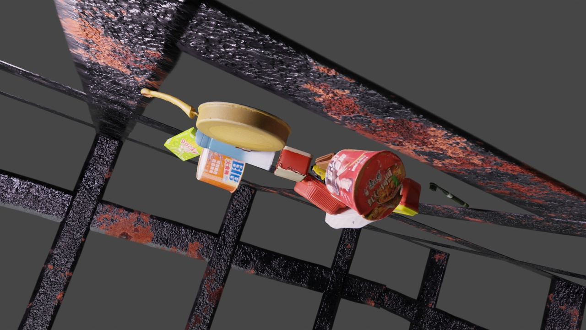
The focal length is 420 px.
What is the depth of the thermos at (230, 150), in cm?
115.3
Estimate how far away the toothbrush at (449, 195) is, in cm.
99.4
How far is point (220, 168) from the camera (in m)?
1.176
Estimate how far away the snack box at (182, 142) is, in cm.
131.5
